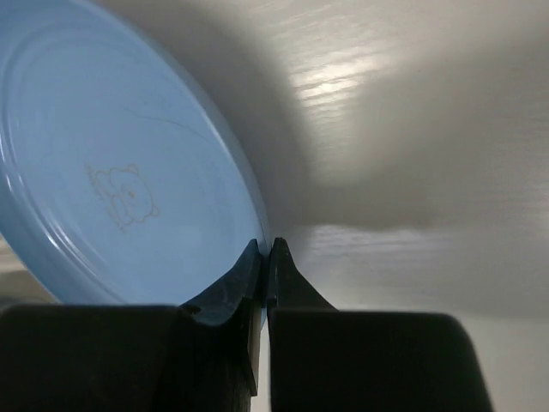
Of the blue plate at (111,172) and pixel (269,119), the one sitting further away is the blue plate at (111,172).
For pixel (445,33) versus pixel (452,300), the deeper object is pixel (452,300).
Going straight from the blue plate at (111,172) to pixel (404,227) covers 14.8 cm.
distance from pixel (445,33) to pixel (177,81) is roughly 9.6 cm
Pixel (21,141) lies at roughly 19.5 cm from the camera.
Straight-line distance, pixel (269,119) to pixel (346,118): 3.2 cm.
